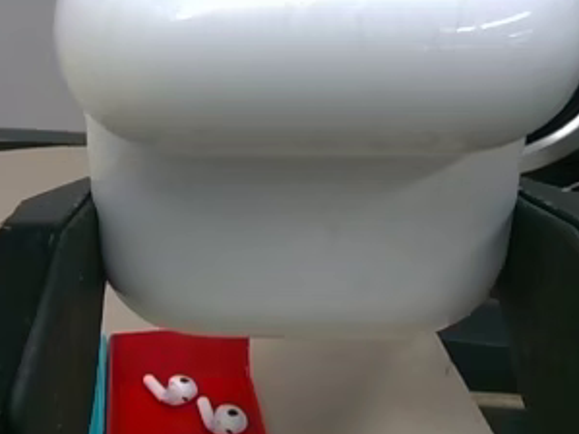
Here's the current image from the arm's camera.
Operator: Using depth, how far is pixel column 434, row 400 from pixel column 457, row 198? Tell me briefly.
Robot: Somewhere around 0.299 metres.
Operator: Based on this photo, what's the distance between pixel column 287, row 35 and the white case at column 310, row 132? Answer in a sentence.
Robot: They're about 0.010 metres apart.
